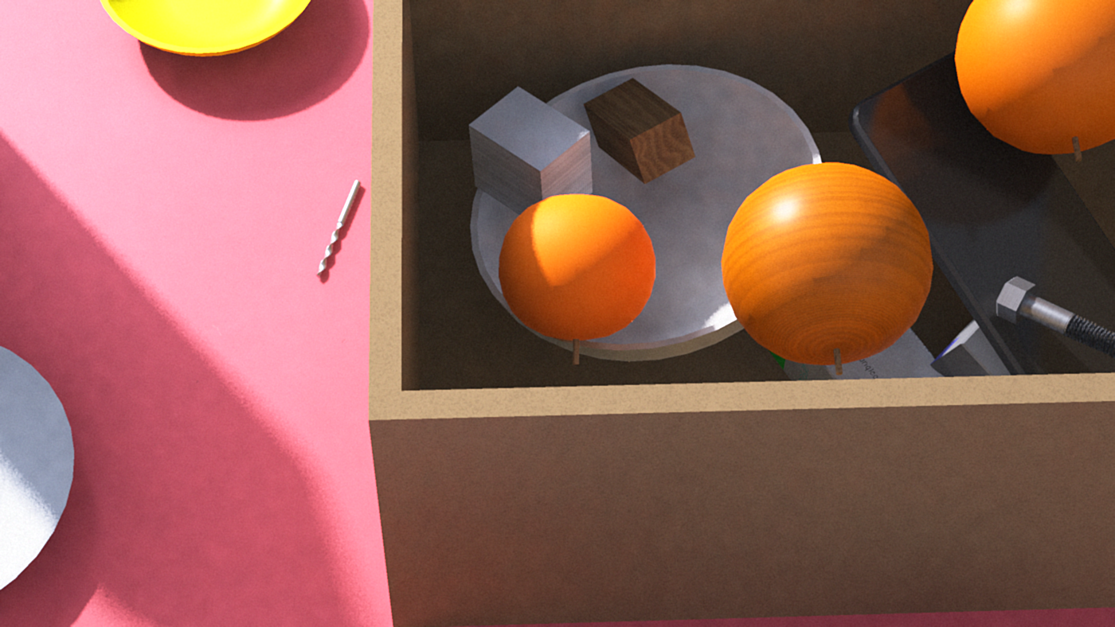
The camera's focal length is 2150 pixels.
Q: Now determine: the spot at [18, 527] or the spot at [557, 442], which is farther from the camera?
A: spot at [18, 527]
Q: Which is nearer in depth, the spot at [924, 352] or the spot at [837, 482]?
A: spot at [837, 482]
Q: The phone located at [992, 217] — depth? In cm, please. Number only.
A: 89.8
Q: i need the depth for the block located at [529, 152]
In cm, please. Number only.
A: 88.8
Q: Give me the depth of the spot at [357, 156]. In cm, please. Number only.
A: 101.2
